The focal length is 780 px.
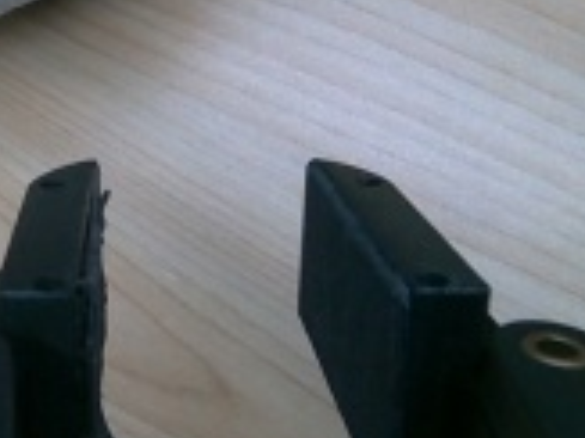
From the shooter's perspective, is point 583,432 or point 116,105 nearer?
point 583,432

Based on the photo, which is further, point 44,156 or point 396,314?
point 44,156

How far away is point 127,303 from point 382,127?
0.07 metres

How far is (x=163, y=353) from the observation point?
0.557ft

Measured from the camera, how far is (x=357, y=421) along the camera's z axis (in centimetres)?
8.9

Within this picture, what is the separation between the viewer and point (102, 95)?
0.18 metres

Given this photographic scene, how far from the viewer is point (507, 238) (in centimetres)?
18.9

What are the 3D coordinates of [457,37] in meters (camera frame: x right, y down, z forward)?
(0.039, -0.045, 0.201)

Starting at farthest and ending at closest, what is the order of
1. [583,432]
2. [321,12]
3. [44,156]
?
[321,12], [44,156], [583,432]

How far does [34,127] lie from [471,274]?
12.9 centimetres

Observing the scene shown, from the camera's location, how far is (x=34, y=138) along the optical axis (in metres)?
0.18

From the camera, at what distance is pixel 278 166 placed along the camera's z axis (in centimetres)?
18.5

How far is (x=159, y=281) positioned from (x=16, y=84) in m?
0.06

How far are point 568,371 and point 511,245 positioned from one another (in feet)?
0.39

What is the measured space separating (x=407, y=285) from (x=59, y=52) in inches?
5.37

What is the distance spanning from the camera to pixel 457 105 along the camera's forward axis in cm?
19.6

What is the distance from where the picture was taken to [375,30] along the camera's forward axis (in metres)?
0.20

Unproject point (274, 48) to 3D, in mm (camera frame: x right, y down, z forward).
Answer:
(-5, -42, 194)

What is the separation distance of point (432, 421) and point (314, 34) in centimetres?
13.3

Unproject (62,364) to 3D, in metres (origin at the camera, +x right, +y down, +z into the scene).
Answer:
(-0.022, 0.014, 0.074)

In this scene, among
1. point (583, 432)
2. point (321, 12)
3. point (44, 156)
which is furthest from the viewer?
point (321, 12)

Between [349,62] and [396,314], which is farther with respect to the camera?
[349,62]

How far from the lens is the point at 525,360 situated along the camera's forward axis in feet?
0.25
